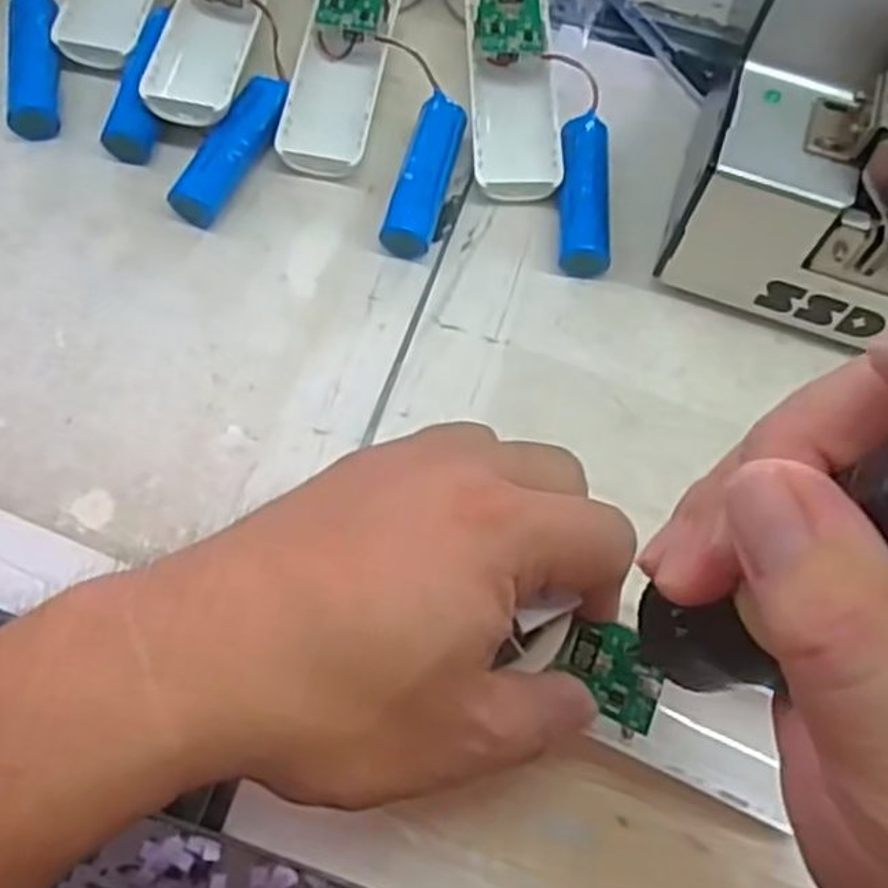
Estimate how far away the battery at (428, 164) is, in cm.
39.3
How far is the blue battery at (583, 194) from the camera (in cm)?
39.6
